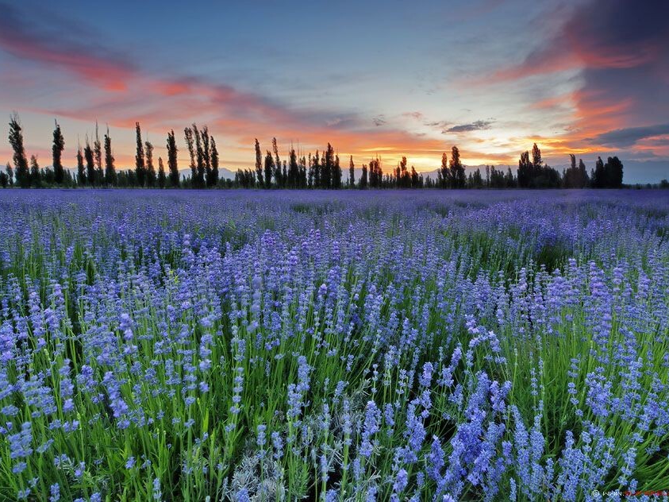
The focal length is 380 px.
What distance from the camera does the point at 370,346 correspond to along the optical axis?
10.6 ft

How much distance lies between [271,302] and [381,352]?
1.08 meters

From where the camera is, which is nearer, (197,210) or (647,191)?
(197,210)

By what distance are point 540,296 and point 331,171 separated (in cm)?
6405

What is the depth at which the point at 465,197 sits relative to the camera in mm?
17841

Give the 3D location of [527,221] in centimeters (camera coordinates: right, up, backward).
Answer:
(437, 68, -860)

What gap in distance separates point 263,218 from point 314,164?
5974 cm

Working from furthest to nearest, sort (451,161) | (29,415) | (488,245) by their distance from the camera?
1. (451,161)
2. (488,245)
3. (29,415)

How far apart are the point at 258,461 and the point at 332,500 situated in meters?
0.70

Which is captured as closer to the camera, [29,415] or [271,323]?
[29,415]

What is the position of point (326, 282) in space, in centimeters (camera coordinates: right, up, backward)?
(-7, -28, -345)

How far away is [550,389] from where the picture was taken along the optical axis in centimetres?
245

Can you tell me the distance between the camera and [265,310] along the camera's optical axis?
266 centimetres

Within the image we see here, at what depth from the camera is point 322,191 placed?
83.6ft

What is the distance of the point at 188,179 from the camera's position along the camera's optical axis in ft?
197

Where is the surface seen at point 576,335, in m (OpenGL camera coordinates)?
(1.91, -0.67, -2.99)

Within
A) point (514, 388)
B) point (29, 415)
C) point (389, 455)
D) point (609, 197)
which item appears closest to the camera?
point (29, 415)

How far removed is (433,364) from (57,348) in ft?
8.50

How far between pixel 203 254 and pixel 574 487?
395 cm

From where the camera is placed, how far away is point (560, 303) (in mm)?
2948

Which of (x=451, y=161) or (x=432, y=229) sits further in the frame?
(x=451, y=161)

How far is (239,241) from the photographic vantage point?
6669 millimetres

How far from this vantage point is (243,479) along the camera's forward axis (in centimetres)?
177
